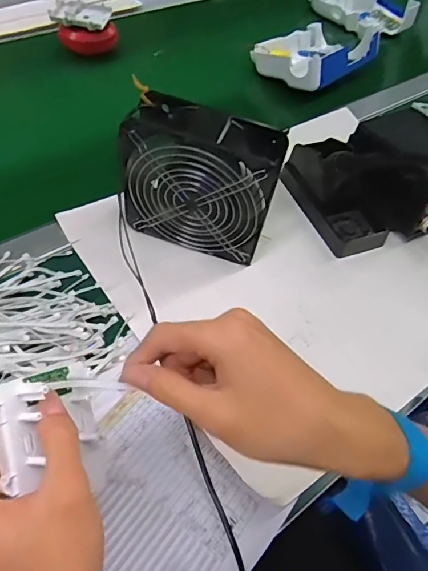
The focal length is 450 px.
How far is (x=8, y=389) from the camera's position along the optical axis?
248 millimetres

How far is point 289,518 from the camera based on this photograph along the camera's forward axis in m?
0.358

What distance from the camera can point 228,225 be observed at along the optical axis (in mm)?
465

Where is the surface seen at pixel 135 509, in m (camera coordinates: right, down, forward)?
(-0.062, 0.178, 0.360)

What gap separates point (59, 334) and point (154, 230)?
16.2 cm

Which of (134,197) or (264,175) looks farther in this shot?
(134,197)

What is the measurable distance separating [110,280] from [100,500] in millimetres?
211

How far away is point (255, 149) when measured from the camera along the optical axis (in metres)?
0.424

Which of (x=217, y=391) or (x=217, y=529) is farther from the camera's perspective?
(x=217, y=529)

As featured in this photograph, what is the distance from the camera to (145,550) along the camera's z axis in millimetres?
344

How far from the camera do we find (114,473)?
1.219 feet

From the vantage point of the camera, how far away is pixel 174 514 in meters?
0.360

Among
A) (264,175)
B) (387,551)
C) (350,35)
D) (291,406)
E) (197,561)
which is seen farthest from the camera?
(350,35)

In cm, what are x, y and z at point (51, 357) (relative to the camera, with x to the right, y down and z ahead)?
(-14.5, 6.4, 40.3)

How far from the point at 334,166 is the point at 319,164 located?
0.019 metres

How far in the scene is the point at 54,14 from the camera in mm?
682

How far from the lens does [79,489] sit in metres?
0.236

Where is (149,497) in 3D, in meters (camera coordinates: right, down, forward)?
(-0.052, 0.172, 0.366)

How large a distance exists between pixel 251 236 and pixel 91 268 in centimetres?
17.4

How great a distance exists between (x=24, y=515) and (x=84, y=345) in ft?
0.706

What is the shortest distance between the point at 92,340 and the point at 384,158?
0.386 meters

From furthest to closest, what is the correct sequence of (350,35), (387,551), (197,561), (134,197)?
1. (350,35)
2. (387,551)
3. (134,197)
4. (197,561)

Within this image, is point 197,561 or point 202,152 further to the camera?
point 202,152
